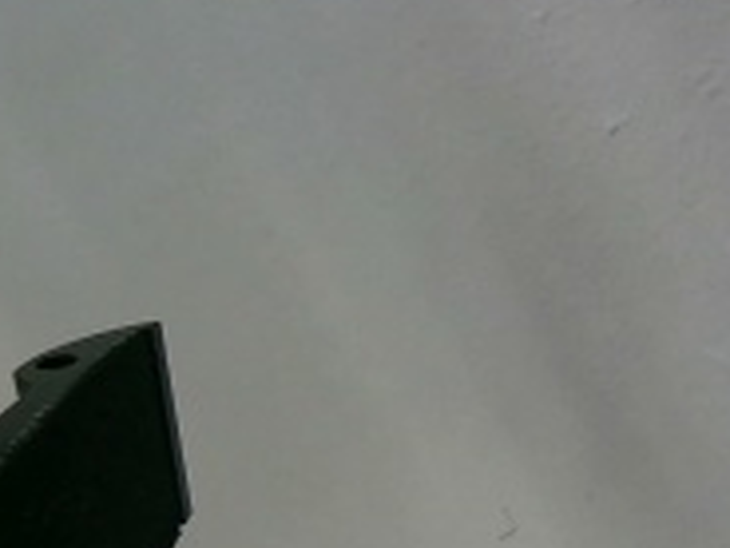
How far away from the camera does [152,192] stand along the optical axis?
209 millimetres

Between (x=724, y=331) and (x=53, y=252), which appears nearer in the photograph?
(x=724, y=331)

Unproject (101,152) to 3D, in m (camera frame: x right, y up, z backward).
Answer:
(-0.058, 0.027, -0.210)

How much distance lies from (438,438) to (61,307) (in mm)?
93

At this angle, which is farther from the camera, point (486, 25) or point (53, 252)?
point (53, 252)

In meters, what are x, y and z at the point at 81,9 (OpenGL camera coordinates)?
(-0.061, 0.057, -0.207)

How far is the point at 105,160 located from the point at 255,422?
0.07m

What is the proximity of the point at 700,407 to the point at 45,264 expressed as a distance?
0.16 m

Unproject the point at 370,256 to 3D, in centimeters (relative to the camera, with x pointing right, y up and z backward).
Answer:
(0.2, 0.4, -20.1)

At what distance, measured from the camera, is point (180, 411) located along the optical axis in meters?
0.21

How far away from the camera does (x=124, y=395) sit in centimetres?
9.4

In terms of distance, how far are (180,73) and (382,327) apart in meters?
0.07

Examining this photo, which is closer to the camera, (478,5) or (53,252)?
(478,5)

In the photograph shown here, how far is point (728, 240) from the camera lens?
186mm

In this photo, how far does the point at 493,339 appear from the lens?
0.20 m

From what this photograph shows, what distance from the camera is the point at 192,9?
0.20 m

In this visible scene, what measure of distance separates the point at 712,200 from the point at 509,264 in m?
0.05

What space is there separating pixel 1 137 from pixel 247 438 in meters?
0.09

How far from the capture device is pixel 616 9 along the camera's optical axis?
0.612 feet

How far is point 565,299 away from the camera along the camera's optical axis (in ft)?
0.64

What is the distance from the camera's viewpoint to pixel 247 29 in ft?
0.66
